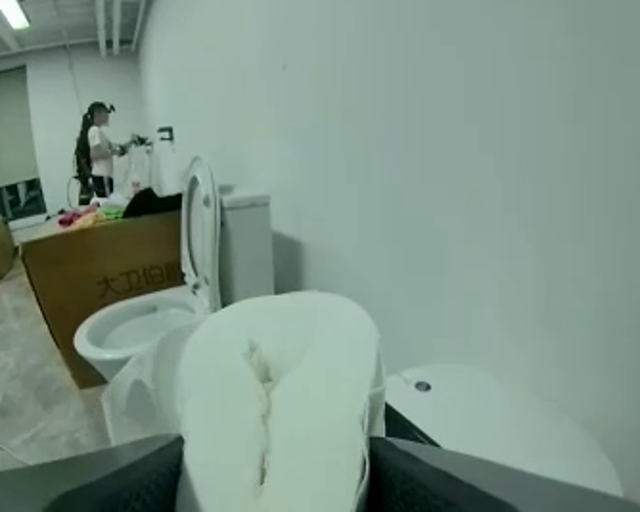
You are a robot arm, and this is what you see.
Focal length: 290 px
Tell me: pixel (501, 275) or pixel (161, 165), which is nearer the camera?
Answer: Pixel (501, 275), by the look of it.
What depth would a depth sensor at the camera report for pixel (54, 351)?
Answer: 110.7 centimetres or so.
Does the photo show a soft white toilet paper roll? (yes/no)
Answer: yes
